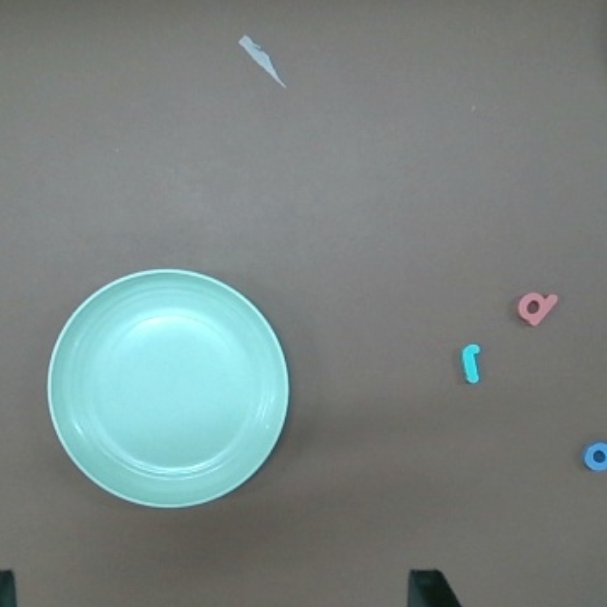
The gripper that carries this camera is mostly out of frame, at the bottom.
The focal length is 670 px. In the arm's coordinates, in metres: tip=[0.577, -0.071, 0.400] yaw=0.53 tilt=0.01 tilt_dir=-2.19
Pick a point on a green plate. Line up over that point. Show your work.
Green plate: at (167, 390)
Going straight down, the gripper lands at: (246, 364)
Error right in the picture ~ -0.068 m
Error up in the picture ~ -0.021 m
Picture right, in the arm's axes = (cos(yaw), sin(yaw)) = (cos(0.53), sin(0.53)) = (0.863, 0.506)
Picture up, in the arm's axes = (-sin(yaw), cos(yaw)) = (-0.506, 0.863)
Move = error right * picture right + error up * picture up = -0.068 * (0.863, 0.506) + (-0.021) * (-0.506, 0.863) = (-0.048, -0.053) m
New position = tip + move = (0.577, -0.071) + (-0.048, -0.053) = (0.529, -0.124) m
Length of the move = sqrt((-0.048)**2 + (-0.053)**2) = 0.072 m
Lined up to begin with (within 0.02 m)? 0.072 >= 0.02, so no
